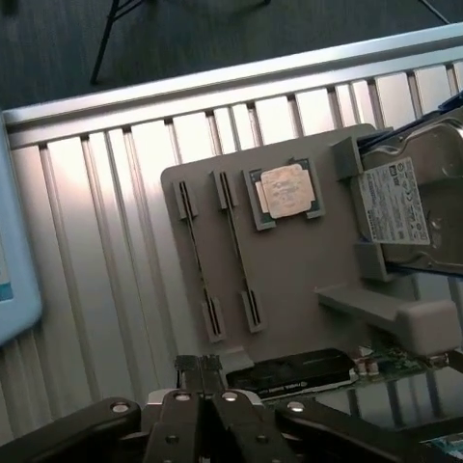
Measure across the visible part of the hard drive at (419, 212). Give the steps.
True size ≈ 10.6 cm
Edge pixels: (419, 123), (419, 269)
Size in pixels = 269 - 123 = 146 px
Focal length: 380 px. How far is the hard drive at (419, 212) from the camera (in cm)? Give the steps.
Distance = focal length * true size / size in pixels = 380 * 10.6 / 146 = 27.6 cm
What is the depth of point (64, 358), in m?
0.350
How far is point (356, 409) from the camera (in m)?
0.361
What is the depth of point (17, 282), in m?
0.314
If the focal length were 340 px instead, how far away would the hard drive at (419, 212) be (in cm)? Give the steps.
Distance = focal length * true size / size in pixels = 340 * 10.6 / 146 = 24.7 cm
